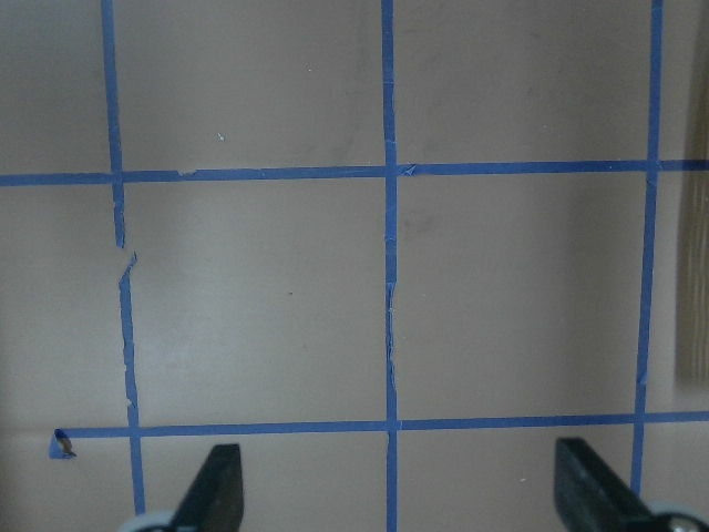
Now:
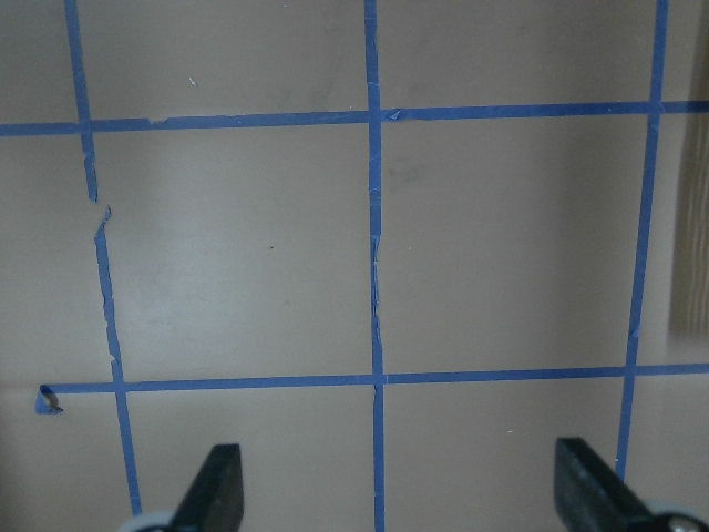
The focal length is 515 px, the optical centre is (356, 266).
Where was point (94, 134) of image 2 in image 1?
[125, 184]
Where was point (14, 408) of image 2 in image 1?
[27, 452]
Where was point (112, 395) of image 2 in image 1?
[126, 439]
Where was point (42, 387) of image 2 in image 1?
[57, 431]
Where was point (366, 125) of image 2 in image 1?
[383, 179]
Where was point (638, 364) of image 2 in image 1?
[647, 411]
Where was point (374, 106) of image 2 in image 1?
[391, 162]
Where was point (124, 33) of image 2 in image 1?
[159, 92]
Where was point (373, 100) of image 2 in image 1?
[390, 156]
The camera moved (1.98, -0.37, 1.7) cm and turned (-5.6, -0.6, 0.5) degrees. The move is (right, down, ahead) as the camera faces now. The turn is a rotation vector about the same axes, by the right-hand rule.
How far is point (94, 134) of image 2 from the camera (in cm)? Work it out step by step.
Same point in image 1: (125, 184)
Lens distortion: small
With the camera's turn undone = (125, 184) rotated by (5.6, 0.6, -0.5) degrees = (126, 134)
Parallax in x = 126 − 94 = 32 px
Pixels from centre = 126 − 356 = -230 px
Depth = (focal length × move right − pixels from centre × move ahead) / parallax = (515 × 1.98 − (-230) × 1.7) / 32 = (1019.7 − (-391)) / 32 = 1410.7 / 32 = 44.1 cm
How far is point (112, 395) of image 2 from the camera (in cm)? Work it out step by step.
Same point in image 1: (126, 439)
Lens distortion: small
With the camera's turn undone = (126, 439) rotated by (5.6, 0.6, -0.5) degrees = (140, 386)
Parallax in x = 140 − 112 = 28 px
Pixels from centre = 140 − 356 = -216 px
Depth = (focal length × move right − pixels from centre × move ahead) / parallax = (515 × 1.98 − (-216) × 1.7) / 28 = (1019.7 − (-367.2)) / 28 = 1386.9 / 28 = 49.5 cm
